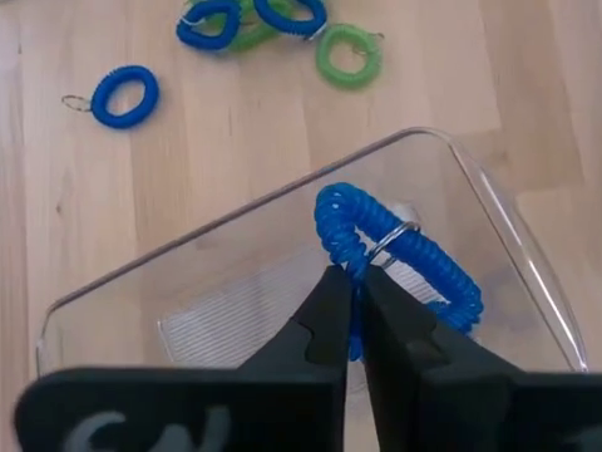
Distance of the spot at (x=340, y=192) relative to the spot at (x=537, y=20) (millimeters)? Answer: ~276 mm
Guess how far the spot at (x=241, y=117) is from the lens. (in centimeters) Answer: ~31 cm
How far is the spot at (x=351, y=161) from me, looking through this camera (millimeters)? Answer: ~296 mm
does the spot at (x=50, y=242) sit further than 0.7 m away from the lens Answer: No
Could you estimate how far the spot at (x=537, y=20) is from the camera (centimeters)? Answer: ~29 cm
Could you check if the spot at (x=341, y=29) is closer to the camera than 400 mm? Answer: Yes
